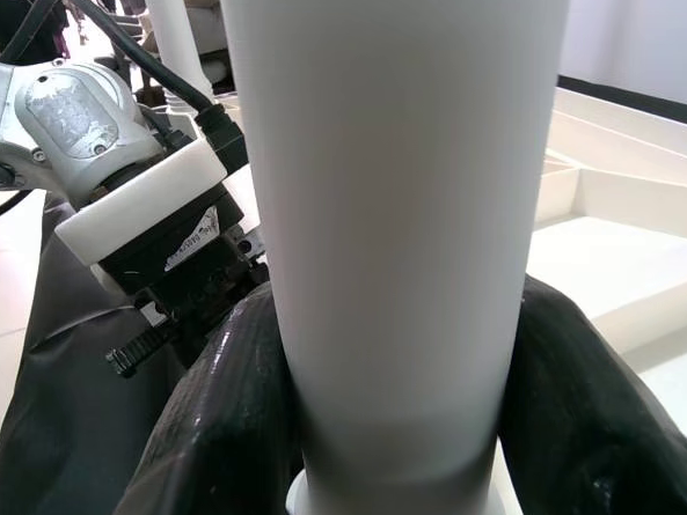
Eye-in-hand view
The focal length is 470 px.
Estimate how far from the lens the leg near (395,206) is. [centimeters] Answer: 5.0 cm
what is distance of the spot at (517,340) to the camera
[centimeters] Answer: 6.6 cm
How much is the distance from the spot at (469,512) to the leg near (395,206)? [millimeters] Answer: 54 mm
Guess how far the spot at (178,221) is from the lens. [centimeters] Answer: 14.0 cm
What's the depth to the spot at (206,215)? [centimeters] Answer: 14.4 cm
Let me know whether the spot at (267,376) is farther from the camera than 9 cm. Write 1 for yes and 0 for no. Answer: 0
